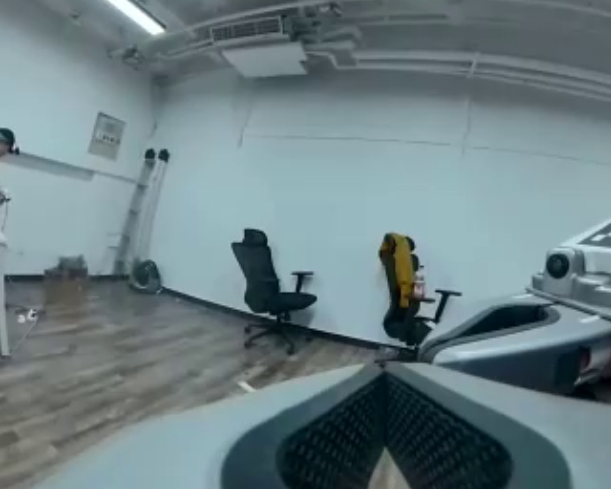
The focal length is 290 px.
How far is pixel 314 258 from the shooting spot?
3.12m

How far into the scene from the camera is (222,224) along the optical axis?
3.65m

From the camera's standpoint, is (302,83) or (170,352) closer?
(170,352)

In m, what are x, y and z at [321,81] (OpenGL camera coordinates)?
(0.127, 1.937, -3.147)

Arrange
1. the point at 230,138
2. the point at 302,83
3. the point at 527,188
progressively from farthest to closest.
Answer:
the point at 230,138 > the point at 302,83 > the point at 527,188

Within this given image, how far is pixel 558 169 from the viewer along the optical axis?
6.707ft

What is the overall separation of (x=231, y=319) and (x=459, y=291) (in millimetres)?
2492

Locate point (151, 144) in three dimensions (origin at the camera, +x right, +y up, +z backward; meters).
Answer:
(-2.484, 1.522, -4.360)

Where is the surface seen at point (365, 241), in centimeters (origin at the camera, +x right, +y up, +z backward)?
(60.4, 2.6, -288.0)

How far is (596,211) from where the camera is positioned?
186.9 cm

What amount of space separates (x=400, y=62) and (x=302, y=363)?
2.87 m

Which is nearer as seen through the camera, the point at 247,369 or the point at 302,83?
the point at 247,369

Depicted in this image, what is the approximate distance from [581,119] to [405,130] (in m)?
1.91

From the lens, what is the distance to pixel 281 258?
10.776ft

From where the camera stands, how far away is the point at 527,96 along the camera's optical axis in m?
2.16

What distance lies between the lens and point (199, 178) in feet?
12.67

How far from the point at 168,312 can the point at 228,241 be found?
1075 millimetres

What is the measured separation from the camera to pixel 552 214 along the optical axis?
81.74 inches

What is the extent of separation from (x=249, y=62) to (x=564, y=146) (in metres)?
3.52

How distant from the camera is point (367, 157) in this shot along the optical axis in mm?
2890

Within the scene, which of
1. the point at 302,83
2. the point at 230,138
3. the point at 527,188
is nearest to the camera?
the point at 527,188

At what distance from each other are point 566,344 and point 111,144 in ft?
16.19

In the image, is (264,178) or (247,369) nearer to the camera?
(247,369)
